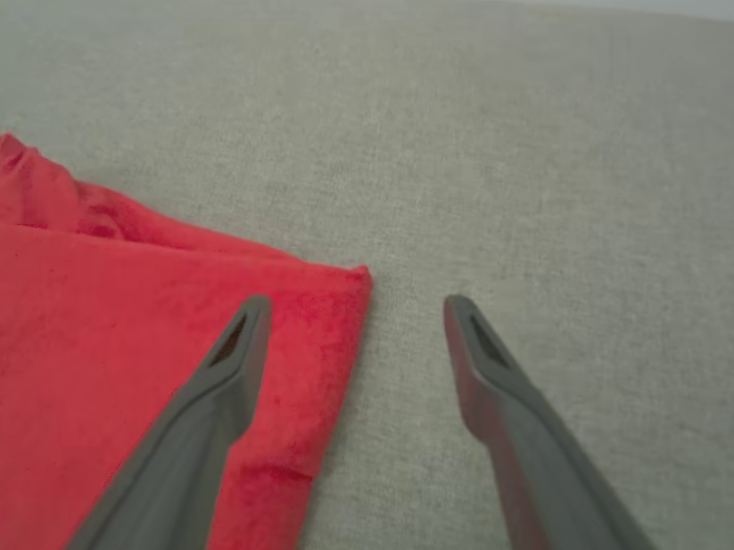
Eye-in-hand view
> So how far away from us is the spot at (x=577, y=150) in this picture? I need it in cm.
24.1
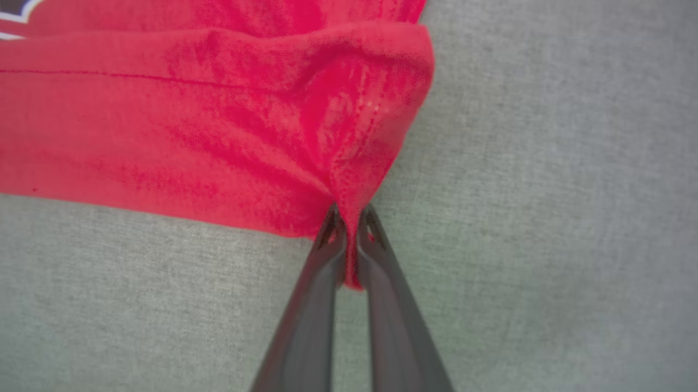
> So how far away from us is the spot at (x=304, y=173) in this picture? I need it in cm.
9.8
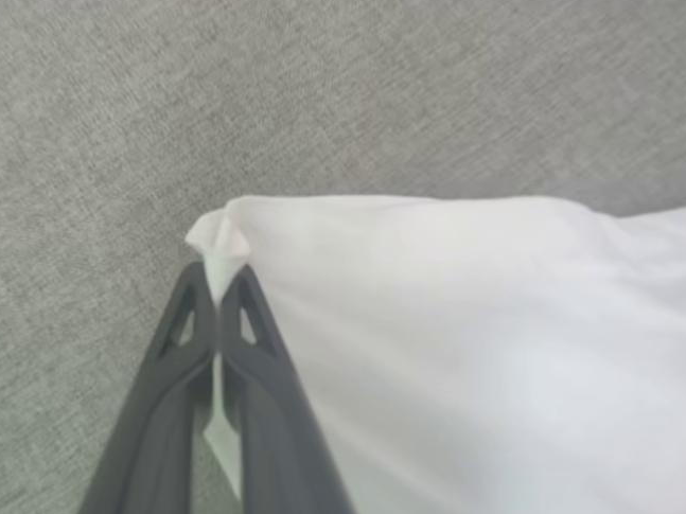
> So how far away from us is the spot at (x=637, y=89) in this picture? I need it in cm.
14.3
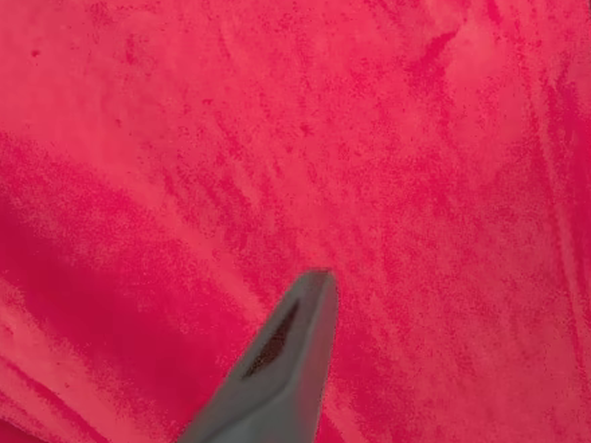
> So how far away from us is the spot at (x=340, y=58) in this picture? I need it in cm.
17.6
